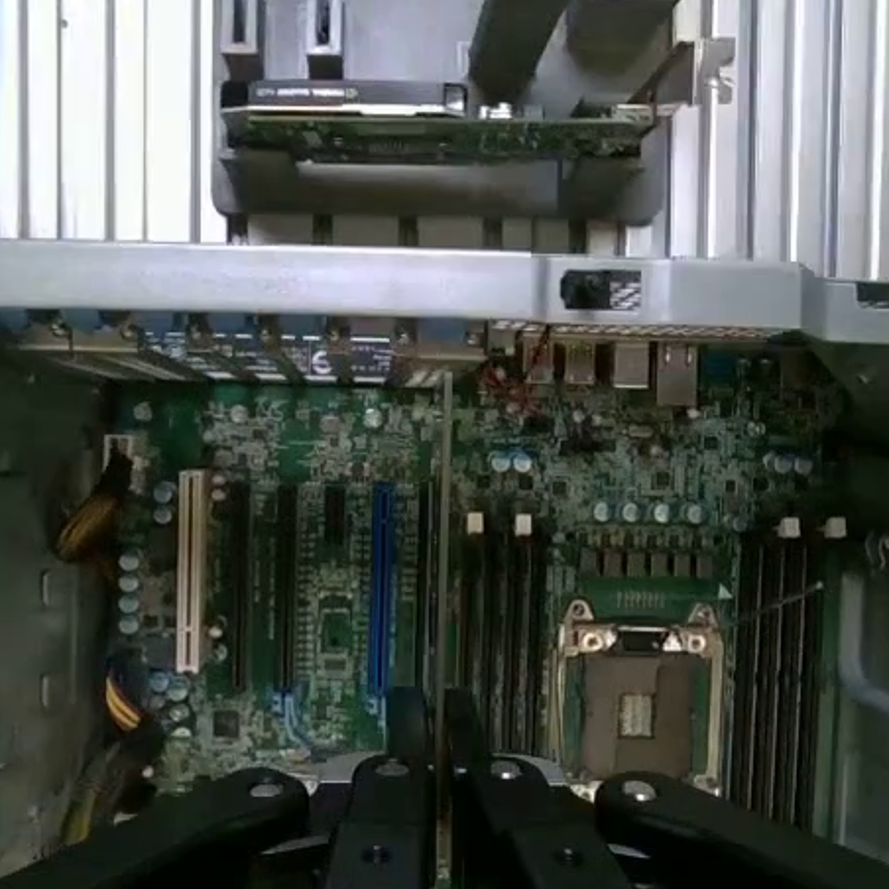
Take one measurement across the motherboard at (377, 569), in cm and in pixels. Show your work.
Actual size: about 27.7 cm
Endpoints: (115, 573), (740, 564)
Size in the image = sqrt((740 - 115)^2 + (573 - 564)^2) = 625 px
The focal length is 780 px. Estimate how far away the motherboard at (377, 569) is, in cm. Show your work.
Distance = focal length * actual size / size in the image = 780 * 27.7 / 625 = 34.6 cm
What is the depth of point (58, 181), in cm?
35.4
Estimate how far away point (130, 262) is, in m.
0.19
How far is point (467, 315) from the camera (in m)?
0.19
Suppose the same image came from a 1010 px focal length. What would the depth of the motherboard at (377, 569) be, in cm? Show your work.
Distance = focal length * actual size / size in the image = 1010 * 27.7 / 625 = 44.8 cm
